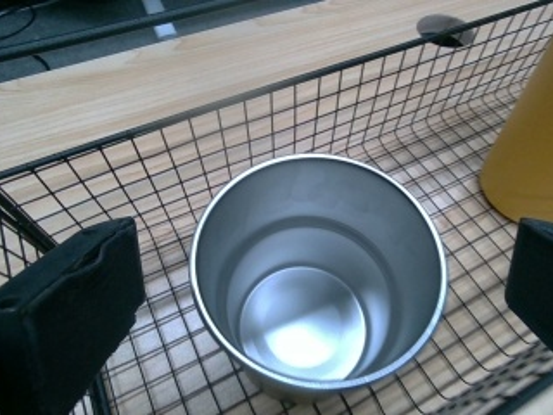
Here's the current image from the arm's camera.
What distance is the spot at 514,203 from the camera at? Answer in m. 0.204
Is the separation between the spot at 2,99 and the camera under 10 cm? no
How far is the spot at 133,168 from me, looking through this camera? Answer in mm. 240
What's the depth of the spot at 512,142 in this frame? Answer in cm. 18.9
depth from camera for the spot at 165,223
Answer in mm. 217
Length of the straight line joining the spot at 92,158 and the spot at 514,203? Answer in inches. 10.1
